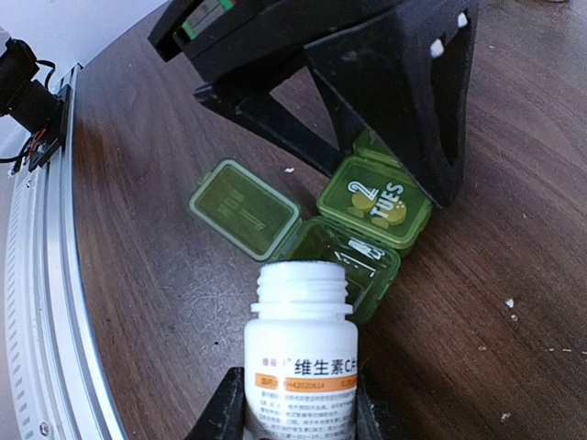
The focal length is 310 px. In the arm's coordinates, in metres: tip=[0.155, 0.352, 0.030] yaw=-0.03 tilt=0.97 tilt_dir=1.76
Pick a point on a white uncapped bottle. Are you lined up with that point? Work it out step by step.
White uncapped bottle: at (301, 357)
Going straight down, the gripper lands at: (303, 384)
Gap right in the image ≈ 0.009 m
Gap up in the image ≈ 0.007 m
Image right, in the arm's axes = (cos(yaw), sin(yaw)) = (cos(-0.03), sin(-0.03)) = (1.000, -0.030)
Image up, in the arm's axes = (-sin(yaw), cos(yaw)) = (0.030, 1.000)
Move = gap right * image right + gap up * image up = 0.009 * (1.000, -0.030) + 0.007 * (0.030, 1.000) = (0.009, 0.007) m
New position = tip + move = (0.155, 0.352) + (0.009, 0.007) = (0.164, 0.359) m
Distance to move = sqrt(0.009^2 + 0.007^2) = 0.011 m
Lined up (within 0.02 m)? 0.011 < 0.02, so yes
